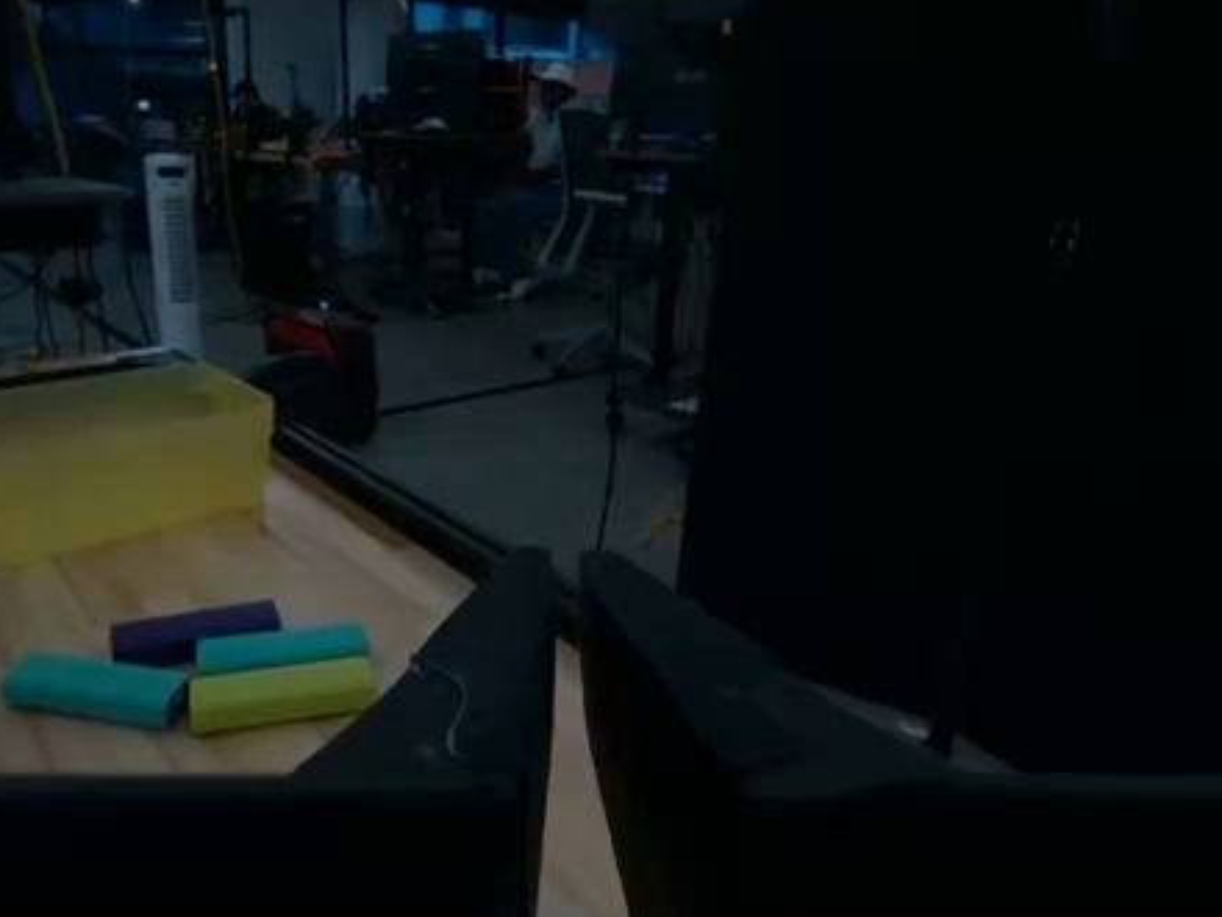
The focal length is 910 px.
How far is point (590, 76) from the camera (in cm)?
391.8
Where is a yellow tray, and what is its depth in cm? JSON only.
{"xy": [93, 459], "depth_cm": 49.9}
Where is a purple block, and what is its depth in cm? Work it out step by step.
Position in the image: (154, 640)
Edge pixels: (111, 649), (278, 624)
Apparent size = √((278 - 111)² + (649 - 624)²) = 169 px
Actual size ≈ 7.4 cm
Distance from the camera = focal length × actual size / apparent size = 910 × 7.4 / 169 = 39.8 cm
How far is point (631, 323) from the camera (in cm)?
380.6
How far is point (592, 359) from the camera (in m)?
3.973
